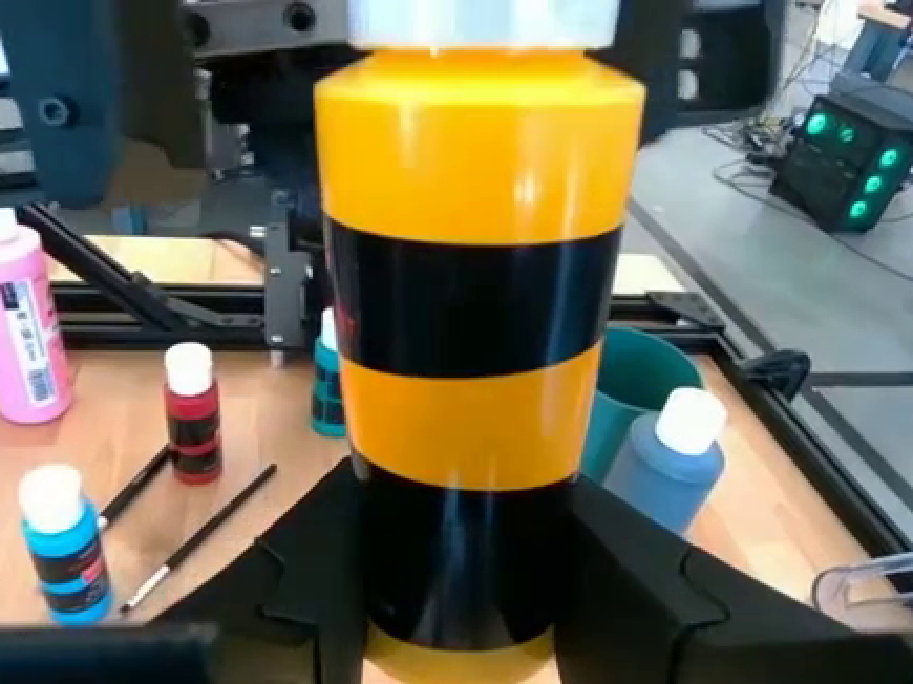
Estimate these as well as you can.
### Would the test x > width / 2 evaluate to true for the white cap seen at <693, 416>?
yes

### Which way, right or left in the camera's view, would the white cap seen at <693, 416> move if kicked on the side turned away from the red bottle seen at <189, 364>?
left

### If I flick the red bottle seen at <189, 364> sideways toward whichever left-or-right border of the image is closest, does it go left or right?
left

### Suppose you skip the yellow bottle seen at <477, 124> except when it is nearer the camera than the red bottle seen at <189, 364>. Do you skip the yellow bottle seen at <477, 124>?
no

### If the two were slid sideways, each keeping its distance from the camera, until they overlapped in the picture, which of the yellow bottle seen at <477, 124> or the red bottle seen at <189, 364> would be on top?
the yellow bottle

